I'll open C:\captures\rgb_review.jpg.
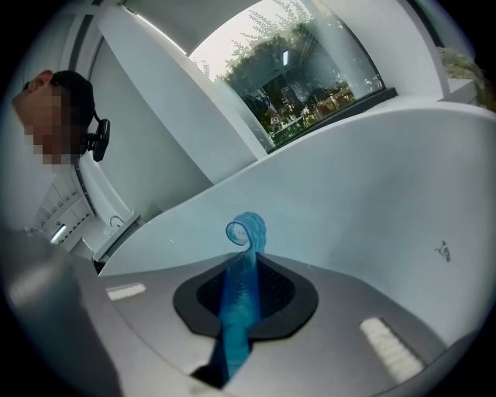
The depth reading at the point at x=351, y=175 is 8.8 inches.
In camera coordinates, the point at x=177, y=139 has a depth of 14.5 inches.
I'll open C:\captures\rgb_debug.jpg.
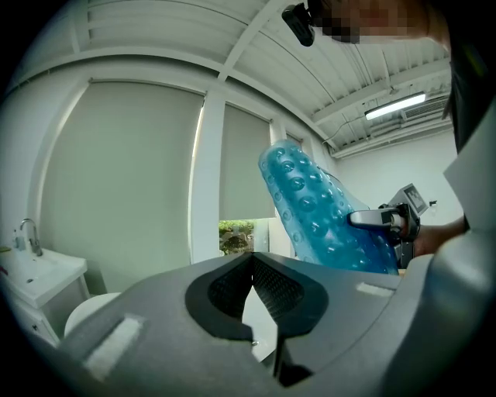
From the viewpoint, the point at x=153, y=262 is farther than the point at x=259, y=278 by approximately 21.6 inches.
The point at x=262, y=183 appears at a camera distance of 50.8 inches.
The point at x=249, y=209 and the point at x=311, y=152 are 61.7 inches apart.
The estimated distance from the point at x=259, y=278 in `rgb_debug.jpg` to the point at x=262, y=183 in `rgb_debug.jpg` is 48.4 inches.
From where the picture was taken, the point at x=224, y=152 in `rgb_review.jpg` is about 14.3 inches away.
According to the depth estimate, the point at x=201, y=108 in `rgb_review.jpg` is 11.7 inches from the camera.
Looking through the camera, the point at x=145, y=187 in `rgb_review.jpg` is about 29.9 inches away.
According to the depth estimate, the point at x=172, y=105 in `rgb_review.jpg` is 11.8 inches from the camera.
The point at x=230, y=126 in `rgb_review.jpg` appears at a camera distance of 12.4 inches.
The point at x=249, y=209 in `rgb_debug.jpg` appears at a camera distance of 45.9 inches.
